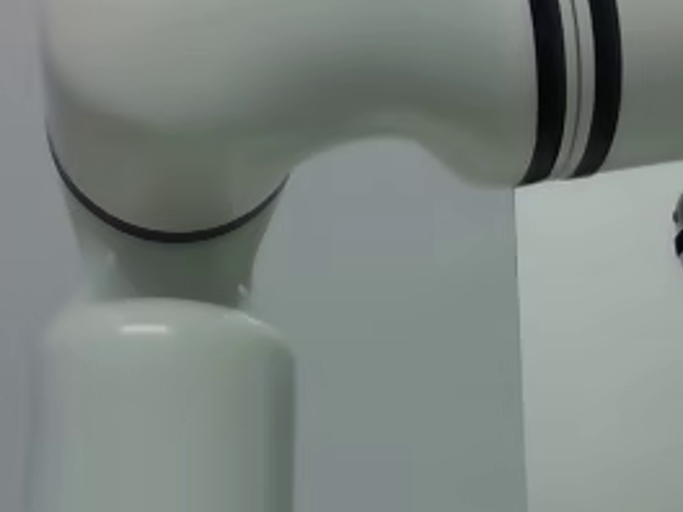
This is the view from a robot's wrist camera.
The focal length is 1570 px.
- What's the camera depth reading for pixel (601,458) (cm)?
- 255.2 cm
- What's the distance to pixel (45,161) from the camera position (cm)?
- 79.9 cm
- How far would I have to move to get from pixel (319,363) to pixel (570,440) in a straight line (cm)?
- 184.5 cm
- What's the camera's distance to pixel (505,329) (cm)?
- 76.5 cm
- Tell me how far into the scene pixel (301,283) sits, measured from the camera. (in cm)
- 78.0 cm
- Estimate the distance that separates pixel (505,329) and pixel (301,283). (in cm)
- 10.2 cm
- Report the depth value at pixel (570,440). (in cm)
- 256.2 cm
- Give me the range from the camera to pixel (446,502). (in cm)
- 75.8 cm
